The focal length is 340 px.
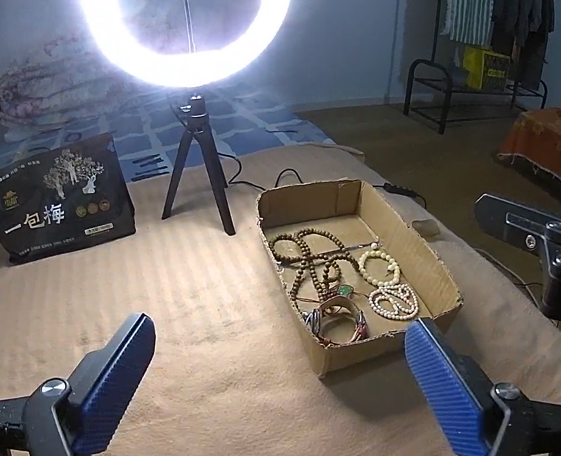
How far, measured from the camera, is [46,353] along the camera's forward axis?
314mm

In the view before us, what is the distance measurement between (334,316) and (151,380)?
8.28 inches

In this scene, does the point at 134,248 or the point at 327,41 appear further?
the point at 327,41

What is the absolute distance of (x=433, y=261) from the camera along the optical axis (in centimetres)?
37.1

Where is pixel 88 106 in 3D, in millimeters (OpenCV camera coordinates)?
(-662, -417, 986)

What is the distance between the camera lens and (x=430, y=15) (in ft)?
6.076

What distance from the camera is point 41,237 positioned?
43.8cm

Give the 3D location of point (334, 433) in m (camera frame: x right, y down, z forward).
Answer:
(0.050, 0.188, 0.269)

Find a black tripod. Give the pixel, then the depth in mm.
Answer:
[209, 164], 477 mm

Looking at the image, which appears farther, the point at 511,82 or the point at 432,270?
the point at 511,82

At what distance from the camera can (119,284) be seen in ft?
1.358

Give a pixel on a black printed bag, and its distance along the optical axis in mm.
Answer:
[58, 206], 436 mm

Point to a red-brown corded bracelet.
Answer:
(334, 317)

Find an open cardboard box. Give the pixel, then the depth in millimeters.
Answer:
[439,275], 359 millimeters

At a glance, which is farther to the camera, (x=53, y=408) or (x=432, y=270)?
(x=432, y=270)

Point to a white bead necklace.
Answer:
(395,301)

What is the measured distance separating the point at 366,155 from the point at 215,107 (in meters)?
0.757

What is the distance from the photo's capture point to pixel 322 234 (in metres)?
0.480

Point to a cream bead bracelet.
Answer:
(379, 260)

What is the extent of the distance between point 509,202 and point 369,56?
2.138 meters

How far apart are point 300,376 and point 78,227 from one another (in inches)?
15.16

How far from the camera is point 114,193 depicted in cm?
46.3

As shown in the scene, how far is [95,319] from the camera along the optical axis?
0.363m
